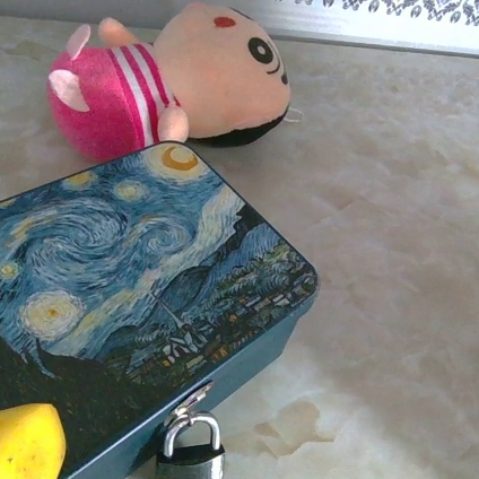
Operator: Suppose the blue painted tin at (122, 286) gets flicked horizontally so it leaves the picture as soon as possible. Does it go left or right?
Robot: left
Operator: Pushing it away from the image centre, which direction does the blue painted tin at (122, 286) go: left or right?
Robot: left
